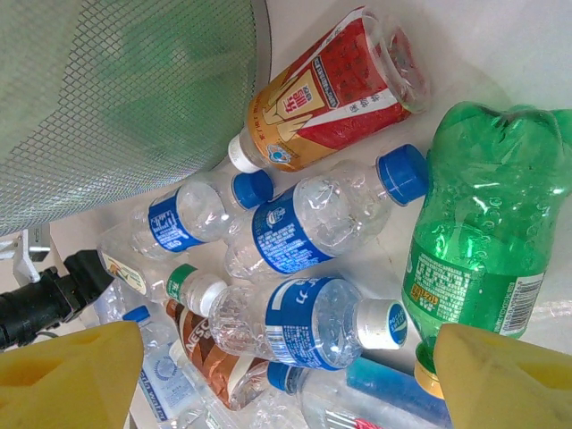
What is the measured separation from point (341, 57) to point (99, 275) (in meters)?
0.39

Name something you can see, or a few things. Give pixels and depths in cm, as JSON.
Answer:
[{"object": "bin", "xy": [115, 98], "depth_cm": 17.9}, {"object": "blue-label bottle", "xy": [305, 323], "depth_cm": 22.6}, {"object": "green bottle", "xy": [483, 215], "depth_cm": 14.9}, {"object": "red-label bottle", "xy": [332, 98], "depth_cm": 17.6}]

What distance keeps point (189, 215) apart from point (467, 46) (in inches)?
8.72

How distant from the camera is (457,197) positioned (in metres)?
0.15

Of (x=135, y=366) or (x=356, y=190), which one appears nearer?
(x=135, y=366)

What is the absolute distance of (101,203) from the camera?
0.24 meters

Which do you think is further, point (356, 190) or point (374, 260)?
point (374, 260)

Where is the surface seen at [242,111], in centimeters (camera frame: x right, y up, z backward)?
(-3.1, 7.8, -26.3)

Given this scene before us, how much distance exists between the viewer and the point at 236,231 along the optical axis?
26.2 cm

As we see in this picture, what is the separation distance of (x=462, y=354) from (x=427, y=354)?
13.6 centimetres

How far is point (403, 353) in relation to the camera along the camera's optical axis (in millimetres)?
257

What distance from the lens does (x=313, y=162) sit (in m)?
0.22

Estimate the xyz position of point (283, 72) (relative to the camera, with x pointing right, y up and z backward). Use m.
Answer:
(0.000, 0.082, -0.202)

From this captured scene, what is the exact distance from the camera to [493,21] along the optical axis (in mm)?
173

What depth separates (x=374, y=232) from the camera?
204 mm

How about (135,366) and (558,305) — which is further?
(558,305)

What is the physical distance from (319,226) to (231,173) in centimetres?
11.2

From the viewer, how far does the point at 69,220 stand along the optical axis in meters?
0.61
